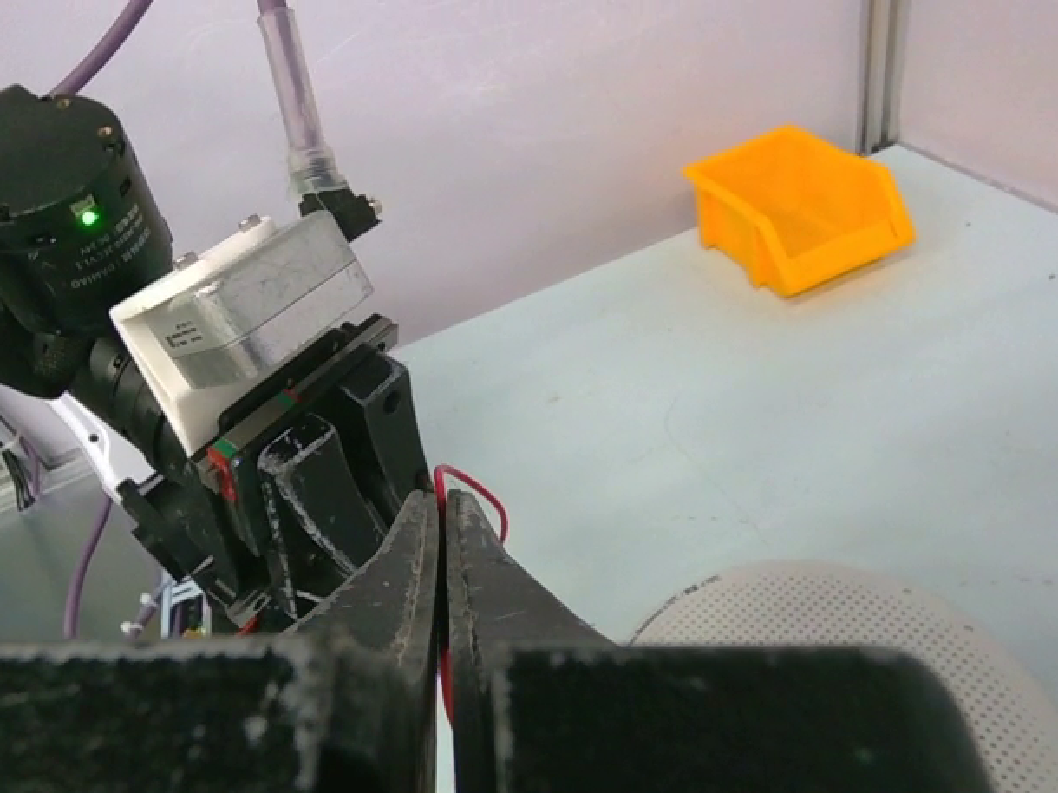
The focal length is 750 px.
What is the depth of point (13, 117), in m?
0.21
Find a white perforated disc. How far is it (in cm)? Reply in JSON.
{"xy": [774, 602], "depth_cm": 39.3}
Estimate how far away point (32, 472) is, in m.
0.81
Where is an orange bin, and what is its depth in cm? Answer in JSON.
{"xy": [800, 207], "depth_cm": 72.4}
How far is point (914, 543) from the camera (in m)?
0.46
